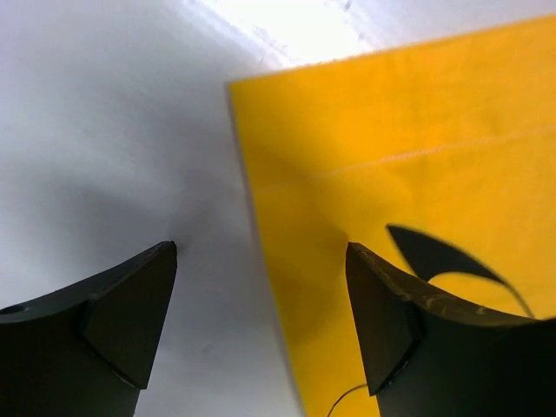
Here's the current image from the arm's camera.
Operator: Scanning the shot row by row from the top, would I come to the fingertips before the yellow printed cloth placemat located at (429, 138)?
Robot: no
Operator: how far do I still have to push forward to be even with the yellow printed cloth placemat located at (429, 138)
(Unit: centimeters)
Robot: approximately 3.2 cm
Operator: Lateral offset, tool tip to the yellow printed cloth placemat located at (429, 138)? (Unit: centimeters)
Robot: right by 7.1 cm
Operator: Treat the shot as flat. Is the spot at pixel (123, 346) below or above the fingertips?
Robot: below
